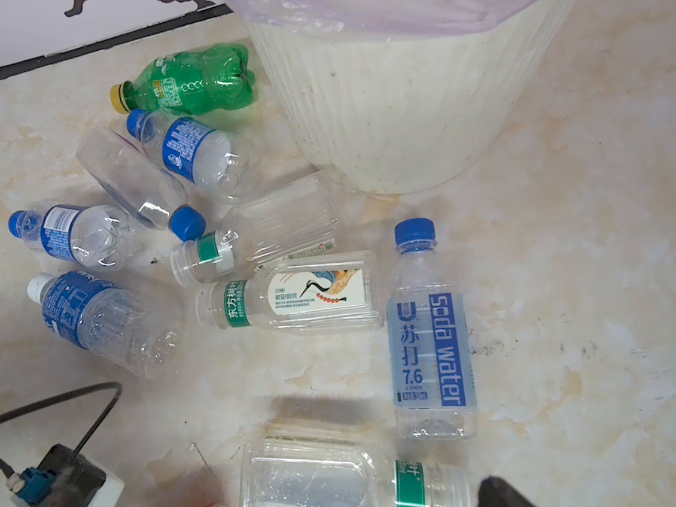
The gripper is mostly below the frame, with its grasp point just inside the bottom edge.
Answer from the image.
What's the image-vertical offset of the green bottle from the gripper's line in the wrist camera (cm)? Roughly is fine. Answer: up 6
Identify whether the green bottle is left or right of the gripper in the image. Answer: left
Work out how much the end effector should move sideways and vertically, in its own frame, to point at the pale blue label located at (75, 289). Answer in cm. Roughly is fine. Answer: left 19 / down 9
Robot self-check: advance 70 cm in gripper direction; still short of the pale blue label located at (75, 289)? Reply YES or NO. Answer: NO
